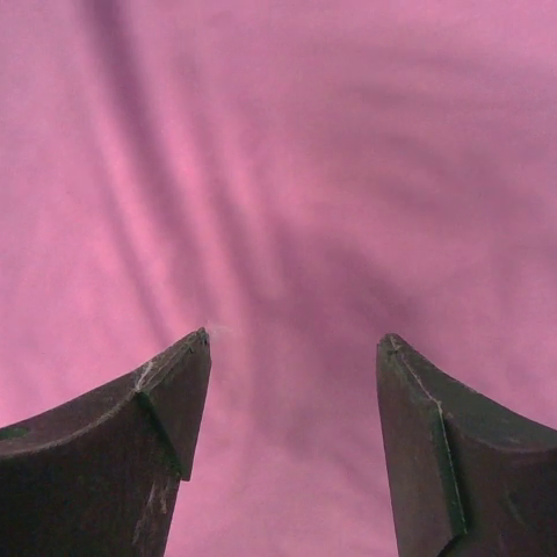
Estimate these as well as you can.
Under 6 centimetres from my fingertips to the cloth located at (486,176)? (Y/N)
N
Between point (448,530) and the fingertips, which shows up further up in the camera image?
the fingertips
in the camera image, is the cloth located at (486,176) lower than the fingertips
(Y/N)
N
